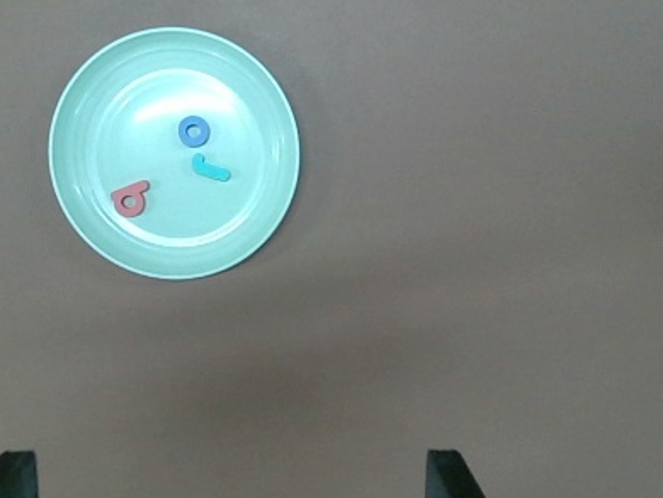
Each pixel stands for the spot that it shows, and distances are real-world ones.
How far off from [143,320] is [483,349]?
29.1 cm

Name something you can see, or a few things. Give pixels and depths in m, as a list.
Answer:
- round pale mint-green plate (94, 92): 0.503 m

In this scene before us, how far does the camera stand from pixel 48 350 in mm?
547

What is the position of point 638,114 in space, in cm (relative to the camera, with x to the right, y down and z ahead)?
(25.4, -11.2, 56.3)

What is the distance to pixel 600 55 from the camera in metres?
0.55

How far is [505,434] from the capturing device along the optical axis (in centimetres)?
59.6

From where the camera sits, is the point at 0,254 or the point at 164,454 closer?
the point at 0,254

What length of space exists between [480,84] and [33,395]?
0.46 m

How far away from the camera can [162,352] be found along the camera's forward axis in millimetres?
556

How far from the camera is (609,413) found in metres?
0.60

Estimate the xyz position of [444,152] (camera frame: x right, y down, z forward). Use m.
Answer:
(0.093, -0.081, 0.552)

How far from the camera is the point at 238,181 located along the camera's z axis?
0.53m

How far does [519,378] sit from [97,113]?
0.42 m

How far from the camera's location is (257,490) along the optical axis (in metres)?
0.58

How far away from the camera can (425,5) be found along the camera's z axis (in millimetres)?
532

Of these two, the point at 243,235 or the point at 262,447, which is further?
the point at 262,447

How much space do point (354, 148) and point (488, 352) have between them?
0.21 metres

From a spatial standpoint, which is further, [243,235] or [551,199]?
[551,199]
